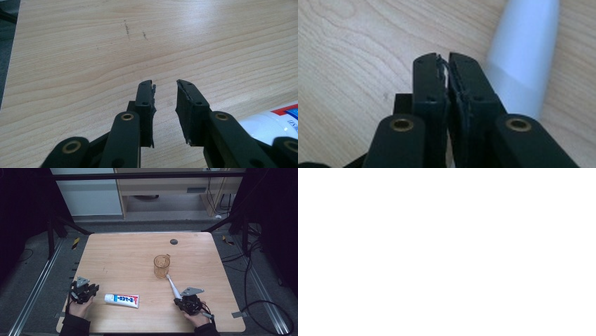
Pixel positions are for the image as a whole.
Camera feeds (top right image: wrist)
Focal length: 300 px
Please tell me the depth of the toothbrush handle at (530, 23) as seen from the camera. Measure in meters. 0.128 meters.
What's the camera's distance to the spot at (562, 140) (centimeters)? 12.3 centimeters.
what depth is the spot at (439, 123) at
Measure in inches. 3.1 inches.
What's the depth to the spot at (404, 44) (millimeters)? 139 millimeters.
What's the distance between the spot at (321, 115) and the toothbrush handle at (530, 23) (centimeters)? 9.9 centimeters.
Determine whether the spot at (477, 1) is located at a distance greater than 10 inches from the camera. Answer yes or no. No.
